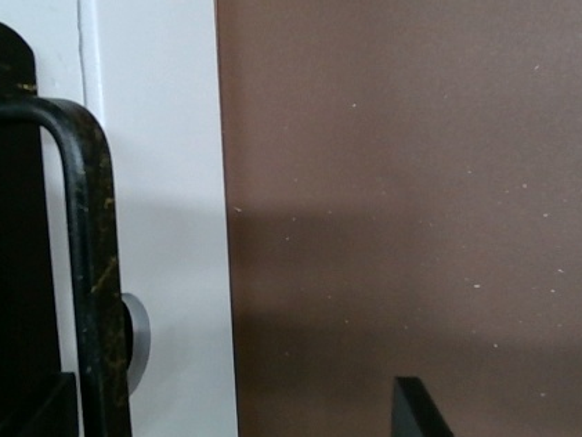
camera distance difference the point at <292, 338> vs the point at <520, 78> - 5.0 cm
farther target (the thin black handle at pixel <94, 270>, the point at <65, 275>) - The point at <65, 275>
the point at <535, 278> range from camera - 25.4 cm
depth reading for the point at <184, 356> - 24.8 cm
depth of the point at <389, 179> - 26.8 cm
the thin black handle at pixel <94, 270> → the point at <389, 179> length - 17.0 cm
Euclidean distance the point at <292, 338> to the point at <535, 278> - 12.6 cm
